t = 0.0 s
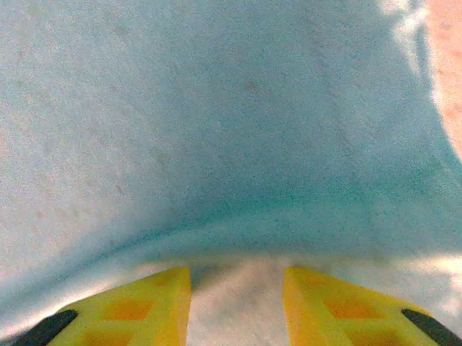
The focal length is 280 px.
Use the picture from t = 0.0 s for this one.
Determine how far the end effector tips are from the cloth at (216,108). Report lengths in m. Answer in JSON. {"answer_m": 0.056}
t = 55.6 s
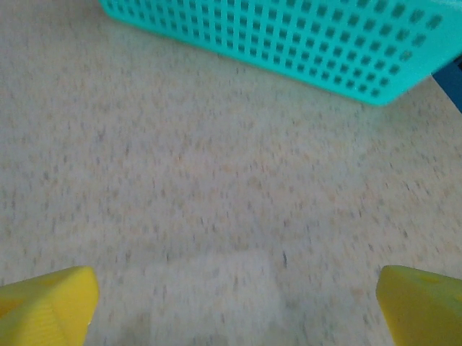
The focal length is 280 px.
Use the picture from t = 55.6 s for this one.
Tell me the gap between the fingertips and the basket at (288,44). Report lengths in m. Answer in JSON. {"answer_m": 0.188}
